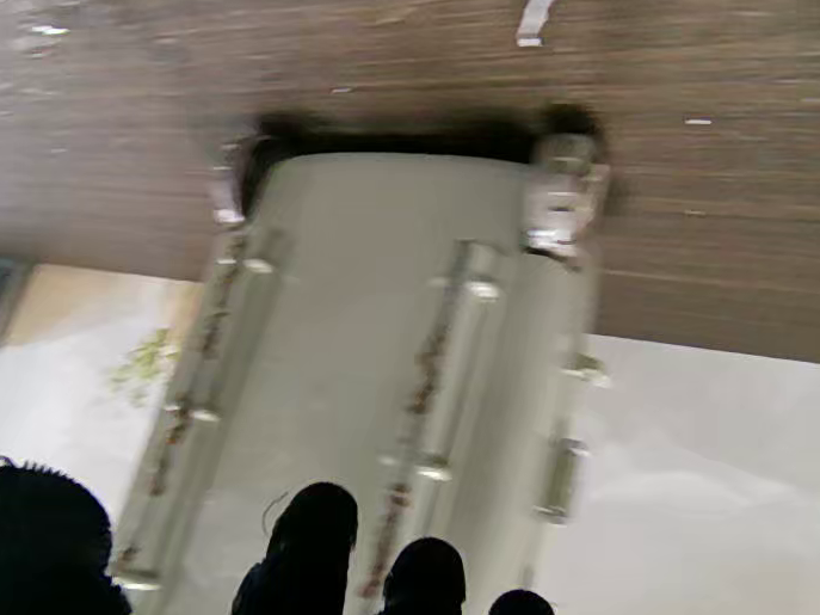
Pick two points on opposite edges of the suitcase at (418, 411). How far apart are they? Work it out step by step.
Real size ≈ 17.2 cm
Endpoints: (167, 392), (568, 423)
Size in the image = √((568 − 167)² + (423 − 392)²) = 402 px
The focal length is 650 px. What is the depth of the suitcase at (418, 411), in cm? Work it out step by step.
Depth = focal length × real size ÷ size in the image = 650 × 17.2 ÷ 402 = 27.8 cm
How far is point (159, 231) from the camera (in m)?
0.572
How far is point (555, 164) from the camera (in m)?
0.255
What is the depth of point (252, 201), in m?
0.329
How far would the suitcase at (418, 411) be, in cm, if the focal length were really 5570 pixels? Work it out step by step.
Depth = focal length × real size ÷ size in the image = 5570 × 17.2 ÷ 402 = 238.3 cm
